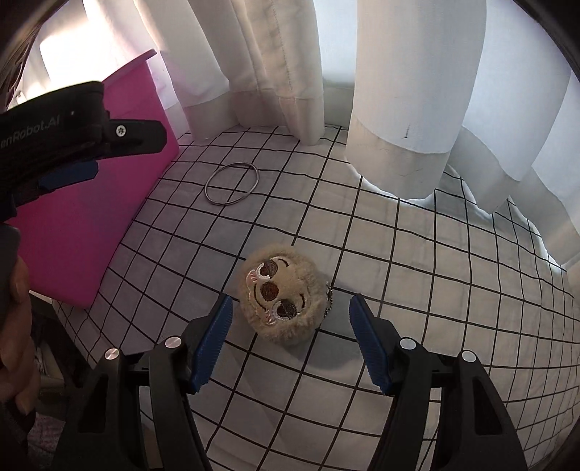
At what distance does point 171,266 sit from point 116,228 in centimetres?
11.2

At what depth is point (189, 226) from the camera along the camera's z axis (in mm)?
240

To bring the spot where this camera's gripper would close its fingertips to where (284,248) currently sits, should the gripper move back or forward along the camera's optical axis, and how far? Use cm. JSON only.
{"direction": "forward", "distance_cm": 4.1}

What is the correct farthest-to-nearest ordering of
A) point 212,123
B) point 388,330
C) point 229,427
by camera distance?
point 212,123, point 229,427, point 388,330

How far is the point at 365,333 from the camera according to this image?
3.60 inches

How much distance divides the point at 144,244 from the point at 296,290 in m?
0.21

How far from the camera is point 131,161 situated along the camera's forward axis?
0.23 metres

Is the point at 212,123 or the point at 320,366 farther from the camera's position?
the point at 212,123

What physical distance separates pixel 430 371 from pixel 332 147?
0.914ft

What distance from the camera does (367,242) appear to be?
0.676 ft

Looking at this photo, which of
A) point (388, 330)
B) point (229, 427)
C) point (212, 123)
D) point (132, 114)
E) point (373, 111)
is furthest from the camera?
point (212, 123)

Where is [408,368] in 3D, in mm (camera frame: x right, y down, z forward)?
(41, 42, 60)

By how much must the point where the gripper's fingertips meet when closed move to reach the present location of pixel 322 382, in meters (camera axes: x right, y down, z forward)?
(0.026, 0.072, 0.025)

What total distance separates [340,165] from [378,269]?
0.14 meters

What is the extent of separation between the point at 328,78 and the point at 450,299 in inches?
11.75

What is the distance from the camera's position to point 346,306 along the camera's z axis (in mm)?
181

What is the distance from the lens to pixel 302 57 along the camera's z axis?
0.17 m

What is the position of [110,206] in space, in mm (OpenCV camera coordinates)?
(-226, -50, 213)

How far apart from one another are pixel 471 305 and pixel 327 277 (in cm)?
15.1

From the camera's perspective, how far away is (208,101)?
27.0 centimetres

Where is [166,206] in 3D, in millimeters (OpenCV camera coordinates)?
(-164, -53, 263)

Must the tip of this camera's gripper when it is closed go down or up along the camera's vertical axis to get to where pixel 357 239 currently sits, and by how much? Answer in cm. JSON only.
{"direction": "up", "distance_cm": 4.3}

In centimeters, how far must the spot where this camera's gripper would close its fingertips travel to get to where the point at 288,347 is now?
6.3

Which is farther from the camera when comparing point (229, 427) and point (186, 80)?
point (186, 80)

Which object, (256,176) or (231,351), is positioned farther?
(256,176)

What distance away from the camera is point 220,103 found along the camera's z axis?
0.28 m

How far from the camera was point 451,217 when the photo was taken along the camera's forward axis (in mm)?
206
